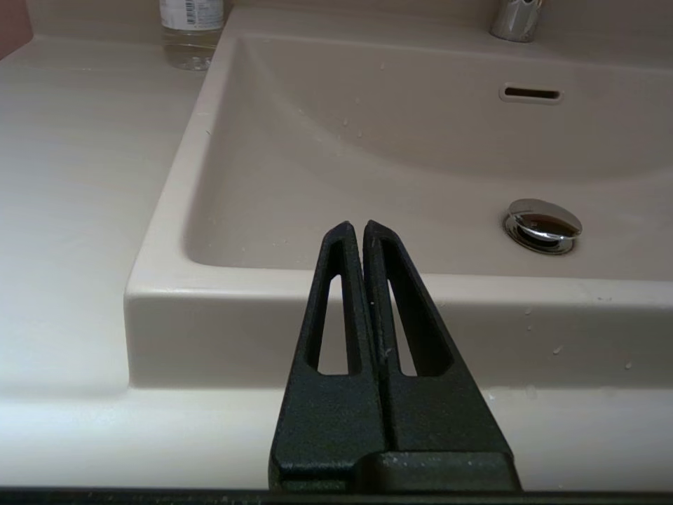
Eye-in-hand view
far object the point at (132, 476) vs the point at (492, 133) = the point at (492, 133)
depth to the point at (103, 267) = 25.7 cm
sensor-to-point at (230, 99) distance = 33.2 cm
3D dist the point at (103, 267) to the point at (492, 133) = 41.0 cm
